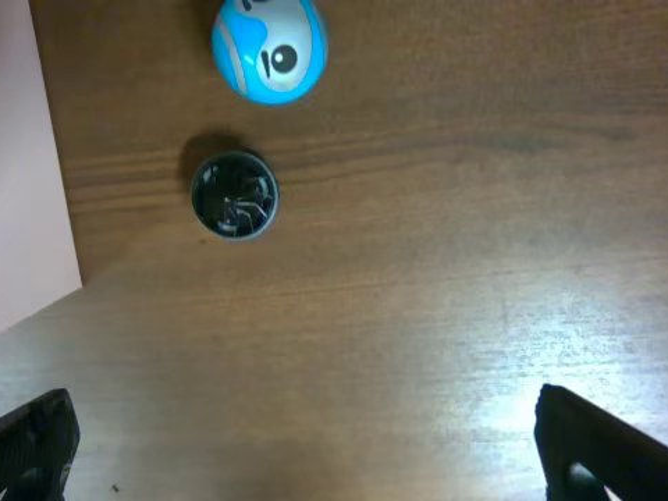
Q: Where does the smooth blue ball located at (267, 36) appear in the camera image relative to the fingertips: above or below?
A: above
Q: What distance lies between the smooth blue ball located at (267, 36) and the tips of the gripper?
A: around 18 centimetres
